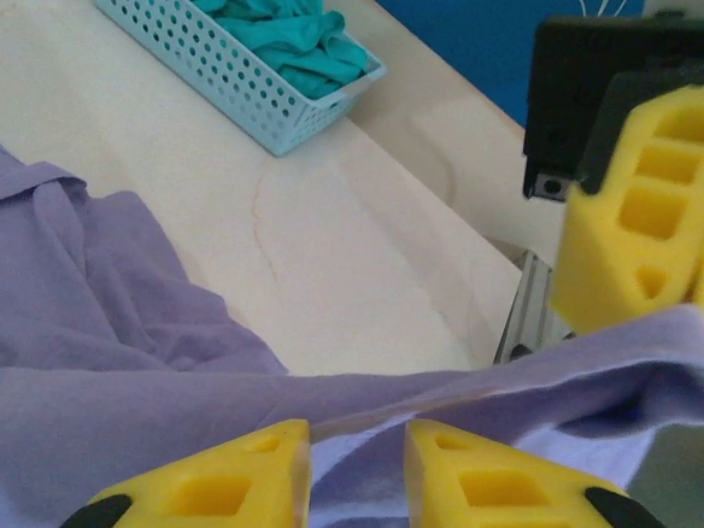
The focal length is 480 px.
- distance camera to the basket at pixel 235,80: 48.5 centimeters
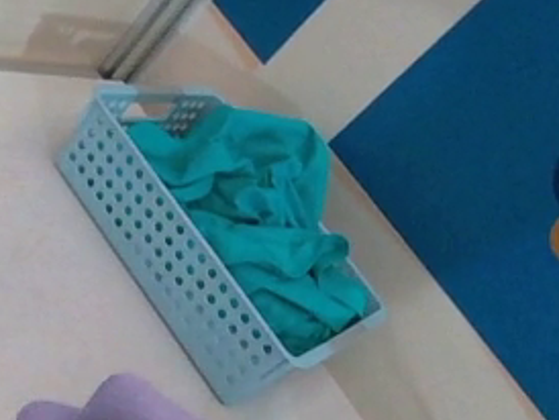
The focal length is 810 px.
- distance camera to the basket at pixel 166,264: 65.6 centimeters
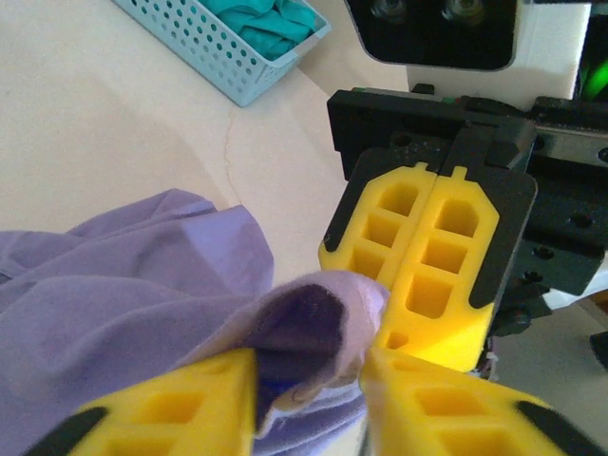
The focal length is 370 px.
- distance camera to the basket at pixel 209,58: 46.3 centimeters
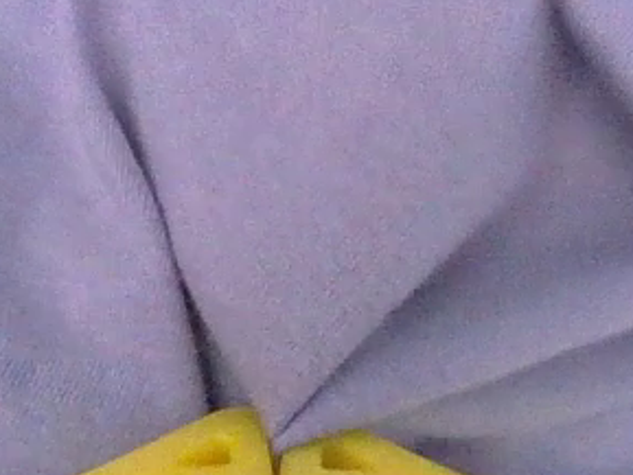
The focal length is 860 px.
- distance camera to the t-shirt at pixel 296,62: 10.5 centimeters
